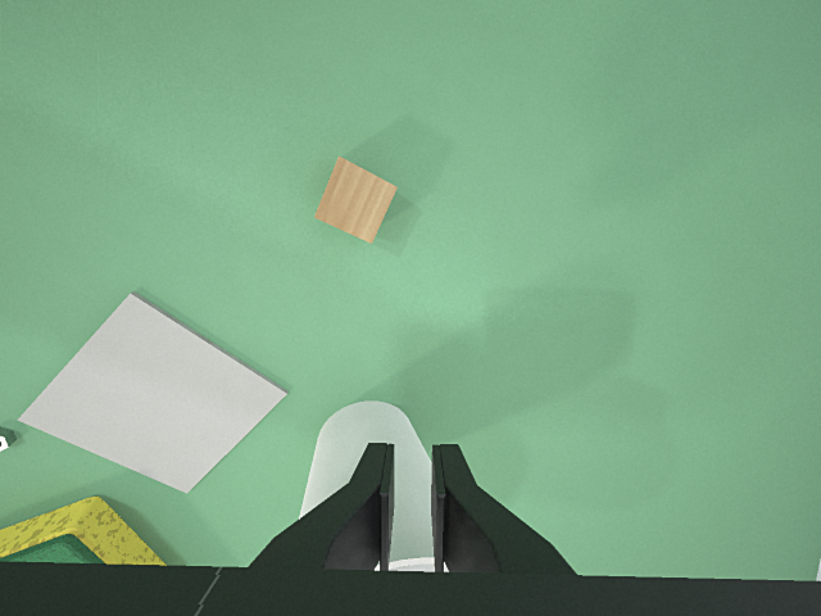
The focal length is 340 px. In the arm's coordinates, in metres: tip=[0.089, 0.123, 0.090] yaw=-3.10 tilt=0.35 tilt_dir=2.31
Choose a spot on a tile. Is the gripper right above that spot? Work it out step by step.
Tile: pixel (154, 397)
Spot straight below the gripper: (373, 329)
Offset right in the image: about -0.107 m
Offset up in the image: about -0.025 m
Image right, in the arm's axes = (cos(yaw), sin(yaw)) = (cos(-3.10), sin(-3.10)) = (-0.999, -0.042)
Image up, in the arm's axes = (-sin(yaw), cos(yaw)) = (0.042, -0.999)
Move = offset right * image right + offset up * image up = -0.107 * (-0.999, -0.042) + (-0.025) * (0.042, -0.999) = (0.106, 0.029) m
Target = tip + move = (0.089, 0.123) + (0.106, 0.029) = (0.195, 0.152) m
Length of the move = sqrt(0.106^2 + 0.029^2) = 0.110 m
Lined up (within 0.02 m)? 0.110 >= 0.02, so no
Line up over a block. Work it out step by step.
Block: pixel (354, 200)
Spot straight below the gripper: (373, 329)
Offset right in the image: about -0.007 m
Offset up in the image: about 0.067 m
Image right, in the arm's axes = (cos(yaw), sin(yaw)) = (cos(-3.10), sin(-3.10)) = (-0.999, -0.042)
Image up, in the arm's axes = (-sin(yaw), cos(yaw)) = (0.042, -0.999)
Move = offset right * image right + offset up * image up = -0.007 * (-0.999, -0.042) + 0.067 * (0.042, -0.999) = (0.010, -0.067) m
Target = tip + move = (0.089, 0.123) + (0.010, -0.067) = (0.099, 0.056) m
Length of the move = sqrt(0.010^2 + (-0.067)^2) = 0.068 m
Lined up already (within 0.02 m)? 0.068 >= 0.02, so no
